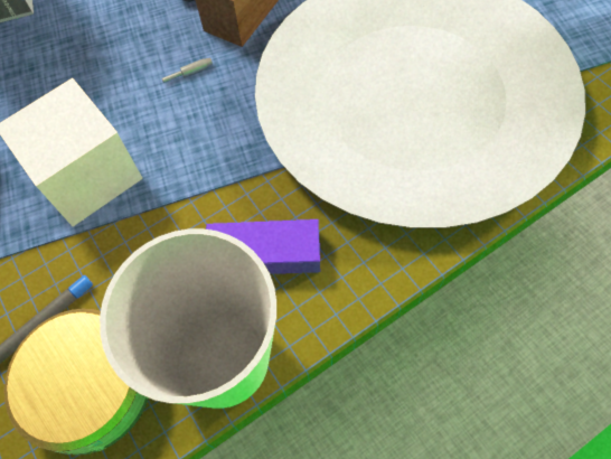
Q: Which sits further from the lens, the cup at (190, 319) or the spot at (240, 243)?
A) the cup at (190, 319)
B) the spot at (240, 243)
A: A)
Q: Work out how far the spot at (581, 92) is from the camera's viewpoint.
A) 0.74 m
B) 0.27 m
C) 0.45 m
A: C)
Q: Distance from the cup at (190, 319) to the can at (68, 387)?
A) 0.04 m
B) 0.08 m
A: B)
